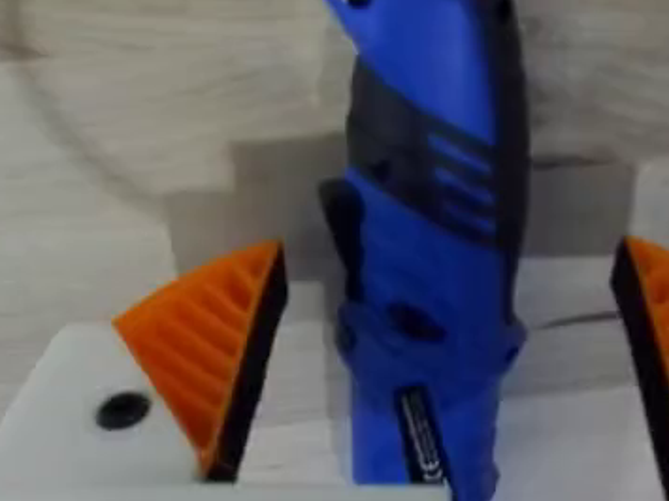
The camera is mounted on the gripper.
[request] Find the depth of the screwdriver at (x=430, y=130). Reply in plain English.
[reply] I'd estimate 15.9 centimeters.
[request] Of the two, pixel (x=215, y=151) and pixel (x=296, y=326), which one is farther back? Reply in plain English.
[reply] The more distant is pixel (x=296, y=326).
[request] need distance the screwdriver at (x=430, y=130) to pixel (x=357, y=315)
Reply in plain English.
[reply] The distance is about 5.8 centimeters.
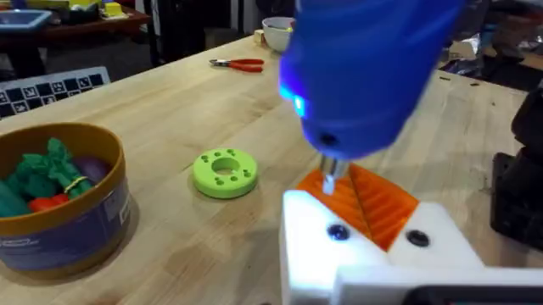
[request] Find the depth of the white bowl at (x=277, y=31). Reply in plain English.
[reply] I'd estimate 80.3 centimeters.
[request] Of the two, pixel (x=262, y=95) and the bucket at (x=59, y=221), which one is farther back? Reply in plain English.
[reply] The more distant is pixel (x=262, y=95).
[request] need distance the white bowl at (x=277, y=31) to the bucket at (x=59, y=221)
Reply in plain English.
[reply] The distance is about 69.9 centimeters.
